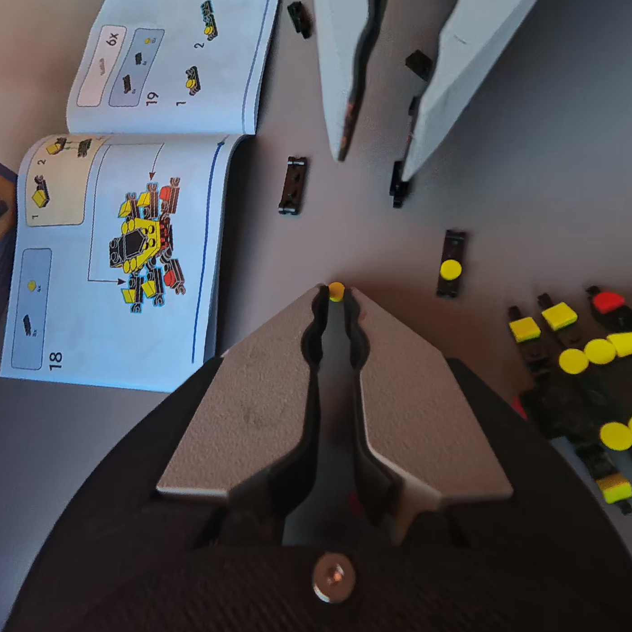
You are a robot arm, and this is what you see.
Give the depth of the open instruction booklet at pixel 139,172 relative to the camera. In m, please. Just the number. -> 0.166
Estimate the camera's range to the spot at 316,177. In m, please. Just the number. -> 0.173
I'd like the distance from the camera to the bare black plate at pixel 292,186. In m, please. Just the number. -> 0.169
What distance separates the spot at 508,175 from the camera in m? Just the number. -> 0.156
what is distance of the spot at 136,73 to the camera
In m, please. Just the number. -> 0.202
